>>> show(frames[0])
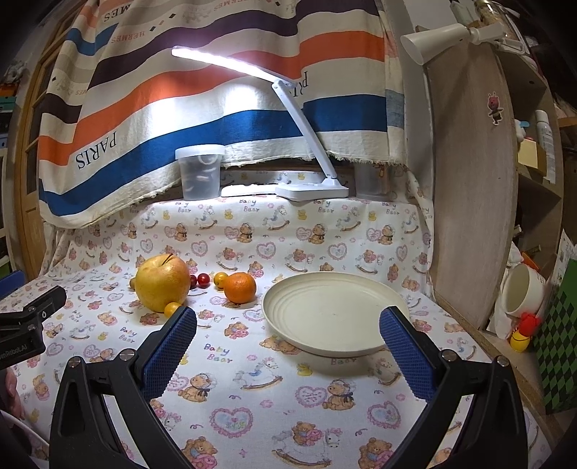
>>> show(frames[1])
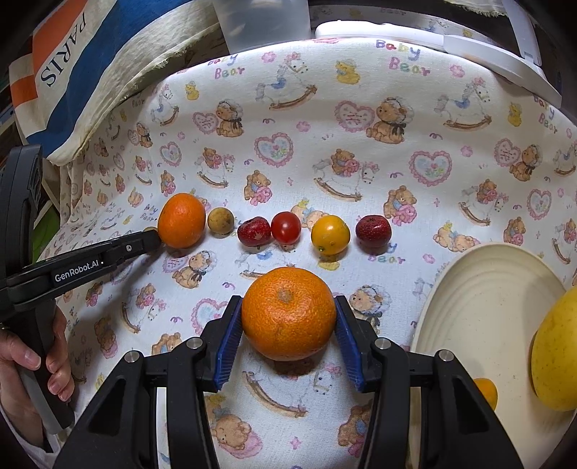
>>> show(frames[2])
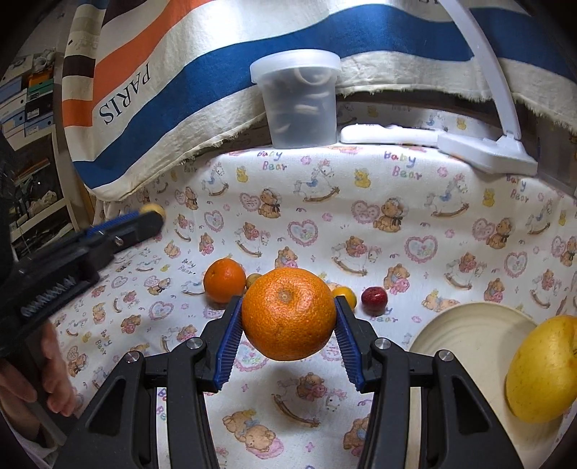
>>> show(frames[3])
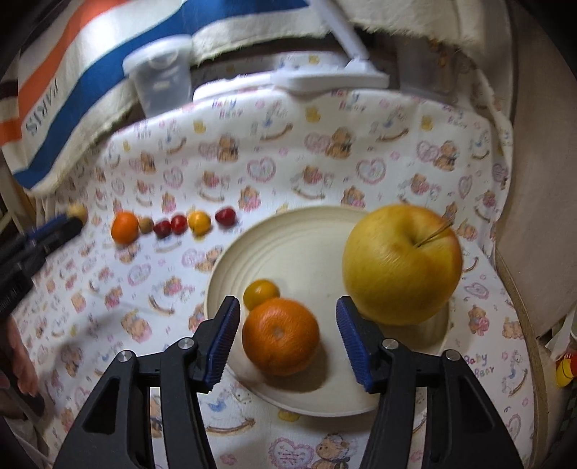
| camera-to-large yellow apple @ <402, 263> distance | 11.1 centimeters |
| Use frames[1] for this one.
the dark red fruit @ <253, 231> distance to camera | 16.3 centimeters |
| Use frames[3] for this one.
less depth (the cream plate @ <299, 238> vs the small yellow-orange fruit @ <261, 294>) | The small yellow-orange fruit |
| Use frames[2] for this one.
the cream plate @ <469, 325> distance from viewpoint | 14.9 centimeters |
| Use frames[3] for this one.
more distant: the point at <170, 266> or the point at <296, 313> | The point at <170, 266> |
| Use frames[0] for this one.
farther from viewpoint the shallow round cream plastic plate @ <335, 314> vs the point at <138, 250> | The point at <138, 250> |
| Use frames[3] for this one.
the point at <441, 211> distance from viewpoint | 21.8 centimeters |
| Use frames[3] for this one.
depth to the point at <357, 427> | 10.3 centimeters |
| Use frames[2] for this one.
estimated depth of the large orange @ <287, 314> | 9.4 centimeters |
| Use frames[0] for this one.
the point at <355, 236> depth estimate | 40.1 centimeters |
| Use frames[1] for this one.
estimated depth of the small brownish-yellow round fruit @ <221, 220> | 18.1 centimeters |
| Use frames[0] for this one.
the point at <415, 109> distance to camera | 35.3 centimeters |
